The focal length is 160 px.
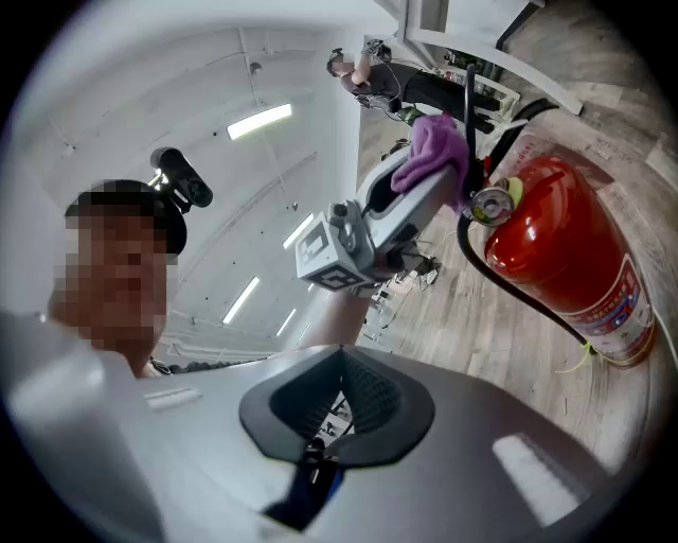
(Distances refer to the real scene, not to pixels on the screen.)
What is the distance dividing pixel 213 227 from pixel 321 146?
3.08m

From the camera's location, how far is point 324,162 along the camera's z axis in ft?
12.45

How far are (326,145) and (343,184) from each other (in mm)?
1085

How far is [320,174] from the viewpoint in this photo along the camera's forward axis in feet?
13.62

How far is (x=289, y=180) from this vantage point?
11.500 ft

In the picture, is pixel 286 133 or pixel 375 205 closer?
pixel 375 205

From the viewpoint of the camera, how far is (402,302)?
2.37 meters

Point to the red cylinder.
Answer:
(561, 256)

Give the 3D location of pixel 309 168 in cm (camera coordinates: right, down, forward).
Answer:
(-86.7, -261.0, 379.9)

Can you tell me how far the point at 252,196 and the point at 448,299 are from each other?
3514 millimetres

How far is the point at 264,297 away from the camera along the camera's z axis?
491.6 centimetres

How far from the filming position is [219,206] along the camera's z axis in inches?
90.77

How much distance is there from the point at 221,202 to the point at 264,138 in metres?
1.41

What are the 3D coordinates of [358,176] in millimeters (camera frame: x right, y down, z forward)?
(403, -2324, 3793)

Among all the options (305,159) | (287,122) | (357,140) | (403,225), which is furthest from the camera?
(305,159)

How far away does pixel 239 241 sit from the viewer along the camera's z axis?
318.2 cm

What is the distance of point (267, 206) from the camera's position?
3.41m
